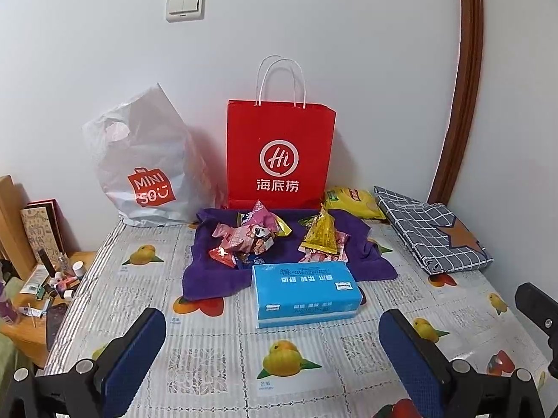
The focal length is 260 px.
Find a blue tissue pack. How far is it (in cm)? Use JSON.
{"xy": [308, 291], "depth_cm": 36.5}
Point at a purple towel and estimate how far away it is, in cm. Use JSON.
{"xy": [207, 278], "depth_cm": 40.9}
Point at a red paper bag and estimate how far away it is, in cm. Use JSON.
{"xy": [277, 144], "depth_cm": 53.6}
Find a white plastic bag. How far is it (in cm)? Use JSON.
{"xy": [150, 167], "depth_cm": 47.3}
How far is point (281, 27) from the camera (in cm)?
46.5
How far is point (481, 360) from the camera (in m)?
0.301
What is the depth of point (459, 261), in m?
0.496
